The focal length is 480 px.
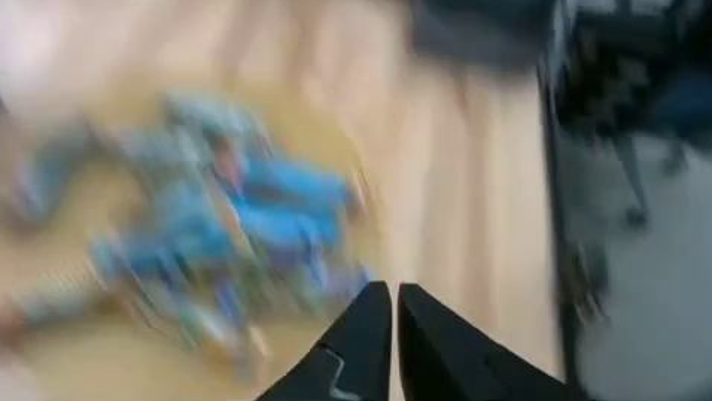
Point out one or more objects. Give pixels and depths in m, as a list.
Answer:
- granola bars (204, 237): 0.426 m

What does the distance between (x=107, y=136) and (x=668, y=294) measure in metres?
1.607

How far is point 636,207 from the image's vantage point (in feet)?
5.414

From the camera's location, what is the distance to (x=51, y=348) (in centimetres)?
37.1

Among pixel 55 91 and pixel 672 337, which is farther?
pixel 672 337

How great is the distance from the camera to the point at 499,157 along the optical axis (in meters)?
0.578

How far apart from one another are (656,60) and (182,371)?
75.1cm

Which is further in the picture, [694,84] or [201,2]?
[694,84]

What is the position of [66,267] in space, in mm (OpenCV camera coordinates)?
(-250, 58, 408)

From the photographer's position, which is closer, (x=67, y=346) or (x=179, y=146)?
(x=67, y=346)

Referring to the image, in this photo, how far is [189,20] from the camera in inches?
24.45

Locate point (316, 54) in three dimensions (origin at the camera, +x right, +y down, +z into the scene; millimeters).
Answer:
(-51, -187, 625)

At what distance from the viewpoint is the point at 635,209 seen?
5.405 ft

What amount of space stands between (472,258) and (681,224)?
4.983 feet

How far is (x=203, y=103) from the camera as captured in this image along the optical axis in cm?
54.3

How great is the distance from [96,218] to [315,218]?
0.202 meters

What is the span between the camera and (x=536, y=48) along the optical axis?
2.171ft

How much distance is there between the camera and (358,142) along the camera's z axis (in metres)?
0.553
